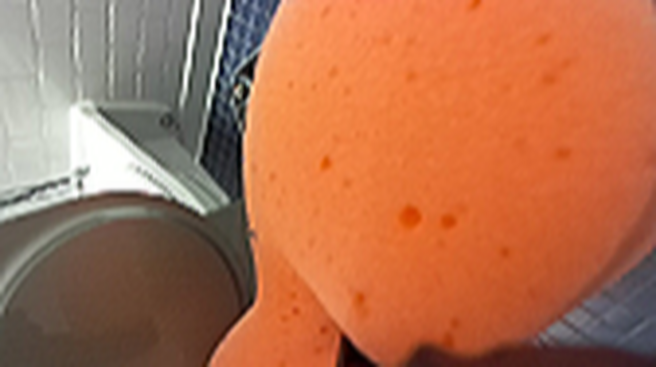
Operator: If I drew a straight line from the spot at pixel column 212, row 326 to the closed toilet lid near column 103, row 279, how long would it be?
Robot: ~6.2 cm
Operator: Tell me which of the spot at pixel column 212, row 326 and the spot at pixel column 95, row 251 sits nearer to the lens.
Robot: the spot at pixel column 95, row 251
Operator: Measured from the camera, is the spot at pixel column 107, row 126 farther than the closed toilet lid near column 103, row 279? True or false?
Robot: true
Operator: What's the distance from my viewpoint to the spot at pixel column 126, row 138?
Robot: ~85.5 cm
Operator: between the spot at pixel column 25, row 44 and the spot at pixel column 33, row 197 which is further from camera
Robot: the spot at pixel column 33, row 197
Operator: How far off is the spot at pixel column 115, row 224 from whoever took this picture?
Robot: ~14.8 cm
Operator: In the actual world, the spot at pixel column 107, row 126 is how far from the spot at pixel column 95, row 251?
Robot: ~87.5 cm
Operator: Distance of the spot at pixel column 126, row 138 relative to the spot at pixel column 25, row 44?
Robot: ~28.3 cm
